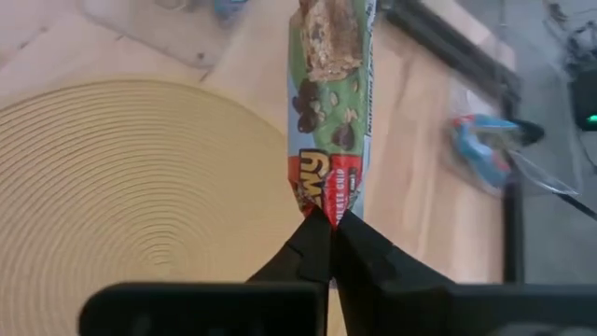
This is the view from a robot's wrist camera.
- Give the depth of pixel 321,125 relative to the camera.
Options: 2.2 cm | 20.6 cm | 9.8 cm | 4.6 cm
- 9.8 cm
- Between pixel 314,98 and pixel 595,167, which is at greater depth?
Options: pixel 595,167 | pixel 314,98
- pixel 595,167
- Which is further into the scene, pixel 477,95 or pixel 159,164?
Options: pixel 477,95 | pixel 159,164
- pixel 477,95
- Would pixel 359,246 be more than 4 cm from the camera in this shot?
Options: Yes | No
- Yes
